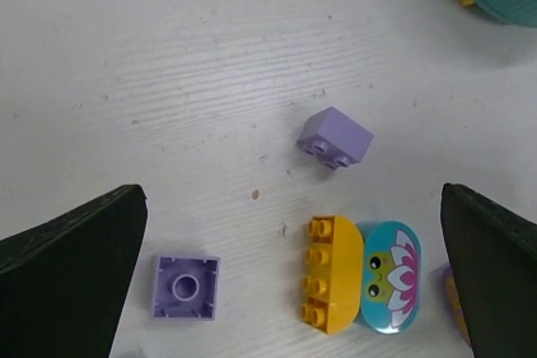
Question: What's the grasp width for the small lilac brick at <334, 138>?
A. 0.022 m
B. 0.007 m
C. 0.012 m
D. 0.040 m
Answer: D

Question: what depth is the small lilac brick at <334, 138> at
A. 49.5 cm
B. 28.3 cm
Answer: B

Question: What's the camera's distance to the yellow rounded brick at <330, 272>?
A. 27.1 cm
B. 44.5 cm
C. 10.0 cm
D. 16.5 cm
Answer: A

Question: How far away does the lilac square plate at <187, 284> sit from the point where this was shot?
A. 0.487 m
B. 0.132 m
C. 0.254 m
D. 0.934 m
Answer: C

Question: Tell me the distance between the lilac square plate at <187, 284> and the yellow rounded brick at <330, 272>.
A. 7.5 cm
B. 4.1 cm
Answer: A

